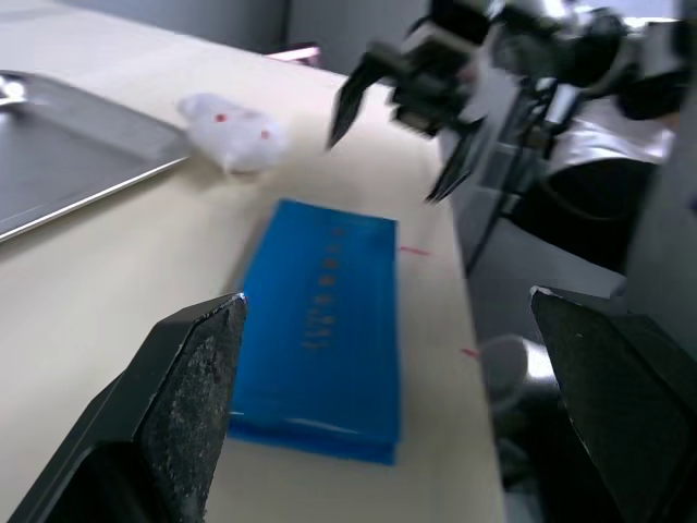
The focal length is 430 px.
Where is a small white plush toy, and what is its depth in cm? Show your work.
Position in the image: (241, 138)
Endpoints: (186, 119), (280, 157)
Size in pixels = sqrt((280 - 186)^2 + (157 - 119)^2) = 101 px
Actual size: about 7.6 cm
Distance = focal length * actual size / size in pixels = 430 * 7.6 / 101 = 32.4 cm
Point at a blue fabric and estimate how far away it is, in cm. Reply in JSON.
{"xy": [318, 369], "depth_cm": 17.9}
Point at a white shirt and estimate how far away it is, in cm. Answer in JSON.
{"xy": [601, 133], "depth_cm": 112.4}
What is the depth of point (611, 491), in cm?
7.3
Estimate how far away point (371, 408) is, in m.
0.168
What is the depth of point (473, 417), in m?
0.202
